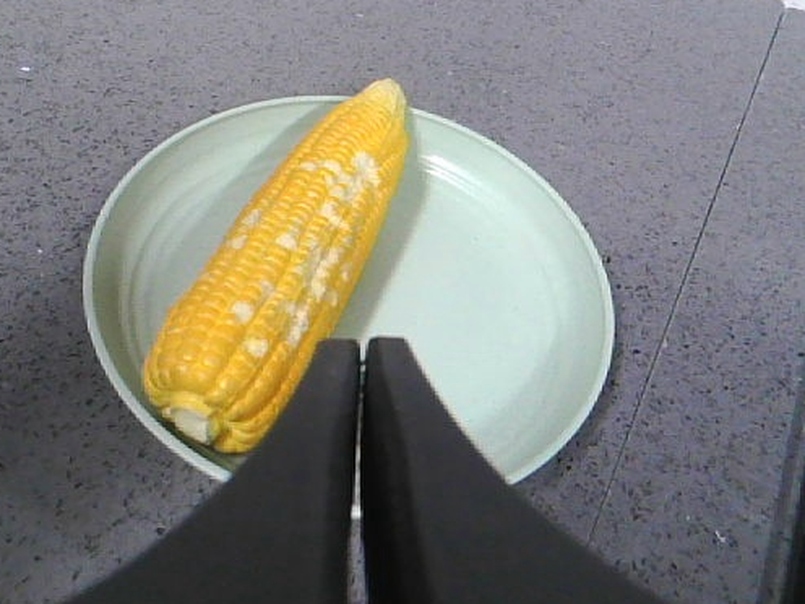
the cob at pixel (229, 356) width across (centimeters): 5
